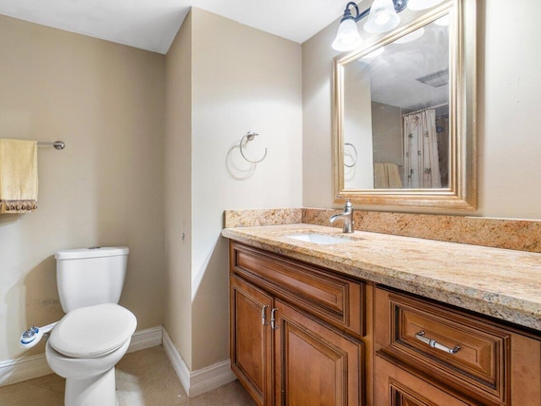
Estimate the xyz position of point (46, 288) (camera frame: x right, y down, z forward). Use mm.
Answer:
(-1415, 539, 1774)

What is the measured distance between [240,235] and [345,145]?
824mm

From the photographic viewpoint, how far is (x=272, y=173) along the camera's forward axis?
187cm

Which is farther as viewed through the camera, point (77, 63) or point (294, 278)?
point (77, 63)

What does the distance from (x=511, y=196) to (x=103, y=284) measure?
83.2 inches

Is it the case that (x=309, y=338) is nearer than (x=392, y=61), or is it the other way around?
(x=309, y=338)

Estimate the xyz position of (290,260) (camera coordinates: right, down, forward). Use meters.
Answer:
(0.08, 0.23, 1.14)

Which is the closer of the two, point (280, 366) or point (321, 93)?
point (280, 366)

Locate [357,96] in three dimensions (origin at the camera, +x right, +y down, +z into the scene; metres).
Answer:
(0.50, -0.61, 1.64)

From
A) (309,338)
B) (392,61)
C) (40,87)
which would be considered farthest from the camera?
(40,87)

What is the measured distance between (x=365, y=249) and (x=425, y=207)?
0.48 meters

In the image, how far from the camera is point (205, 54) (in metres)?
1.63

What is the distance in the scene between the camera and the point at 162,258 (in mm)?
2140

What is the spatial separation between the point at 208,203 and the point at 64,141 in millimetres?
1075

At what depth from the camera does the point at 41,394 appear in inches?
62.4

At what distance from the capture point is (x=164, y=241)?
84.1 inches

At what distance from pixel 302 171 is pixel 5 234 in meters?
1.88

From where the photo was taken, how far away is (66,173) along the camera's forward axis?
183 centimetres

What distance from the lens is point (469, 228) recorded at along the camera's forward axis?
3.75 feet

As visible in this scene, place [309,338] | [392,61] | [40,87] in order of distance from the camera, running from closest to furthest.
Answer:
[309,338] < [392,61] < [40,87]

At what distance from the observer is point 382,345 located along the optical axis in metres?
0.79

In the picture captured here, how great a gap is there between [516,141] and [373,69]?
0.78 metres

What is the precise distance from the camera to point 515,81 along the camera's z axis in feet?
3.41
